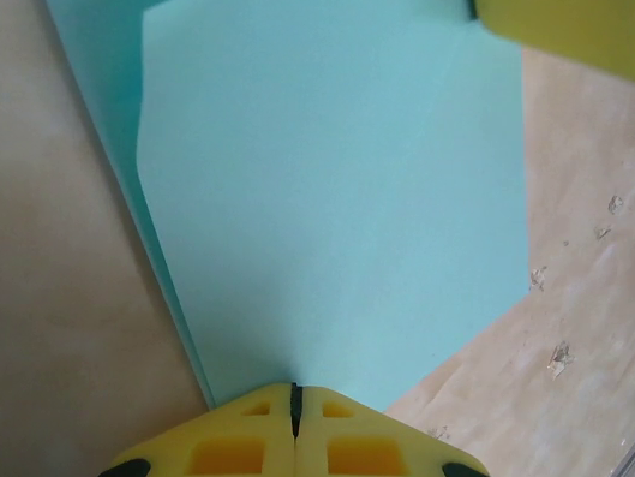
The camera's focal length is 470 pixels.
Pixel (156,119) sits 6.7 centimeters from the camera.
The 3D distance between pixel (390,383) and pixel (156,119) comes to 8.0 centimeters.
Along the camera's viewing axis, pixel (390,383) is 11.3 centimeters out.
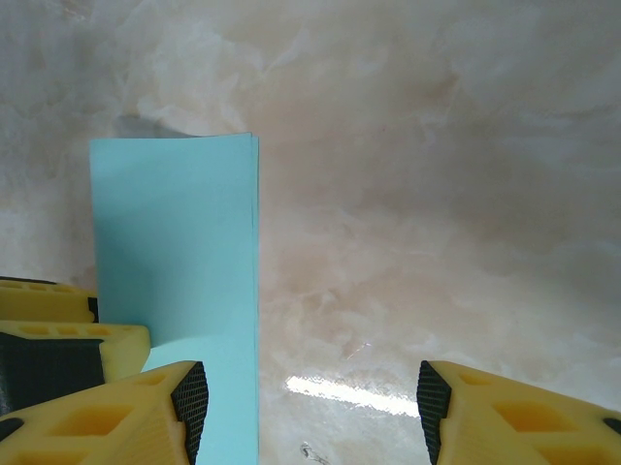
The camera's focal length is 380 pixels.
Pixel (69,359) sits 14.2 centimeters from the camera.
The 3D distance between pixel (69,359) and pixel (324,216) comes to 11.1 centimeters.
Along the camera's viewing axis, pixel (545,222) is 11.4 centimeters out.
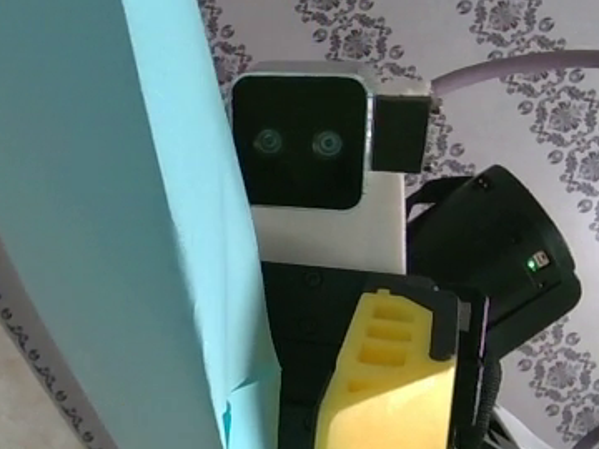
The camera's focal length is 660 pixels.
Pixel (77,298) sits 11.6 centimeters from the camera.
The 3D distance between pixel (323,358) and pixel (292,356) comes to 1.0 centimeters.
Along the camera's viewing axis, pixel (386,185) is 20.7 centimeters out.
